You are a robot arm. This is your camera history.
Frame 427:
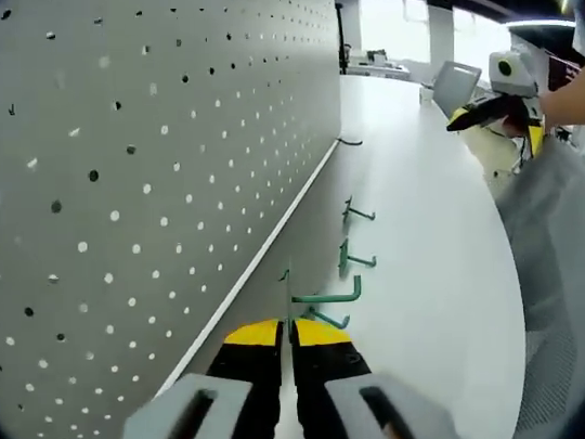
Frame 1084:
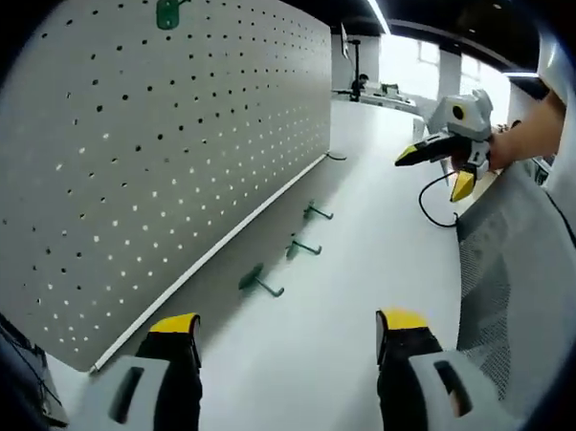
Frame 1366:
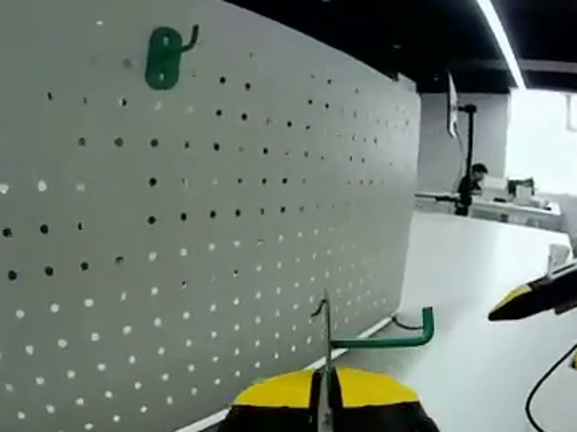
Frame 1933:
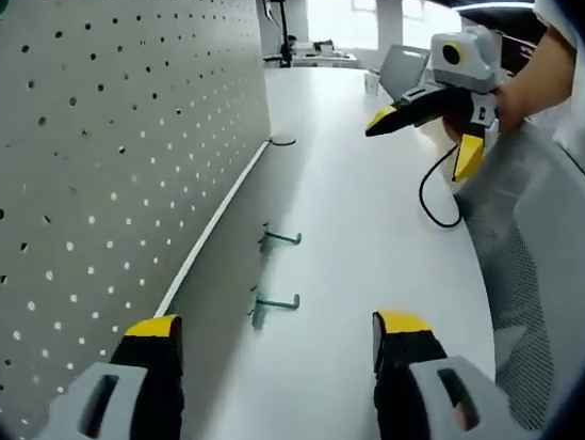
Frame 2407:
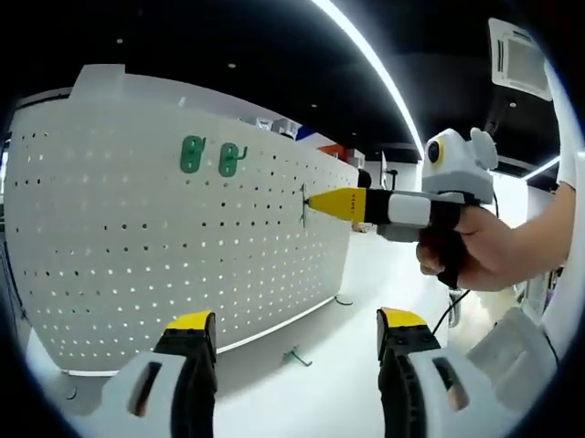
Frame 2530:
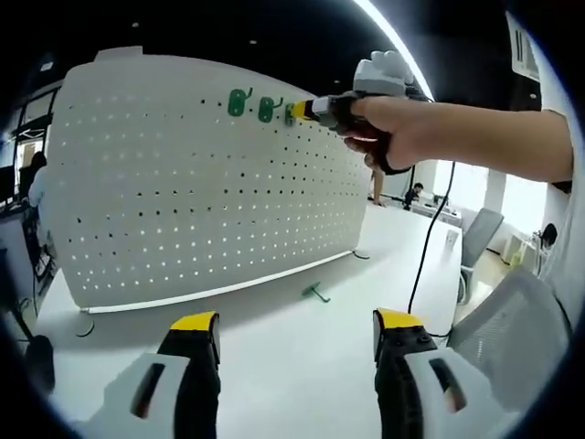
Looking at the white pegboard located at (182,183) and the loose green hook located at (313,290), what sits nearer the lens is the white pegboard.
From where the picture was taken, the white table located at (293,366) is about 19.5 cm away.
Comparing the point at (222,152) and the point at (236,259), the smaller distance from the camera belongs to the point at (222,152).
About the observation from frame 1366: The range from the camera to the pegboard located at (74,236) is 18.4 cm.
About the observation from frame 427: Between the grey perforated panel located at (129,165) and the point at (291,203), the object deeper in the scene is the point at (291,203).
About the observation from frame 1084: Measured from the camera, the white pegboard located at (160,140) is 15.9 cm away.
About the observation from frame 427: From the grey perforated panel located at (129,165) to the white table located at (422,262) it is 29.3 cm.
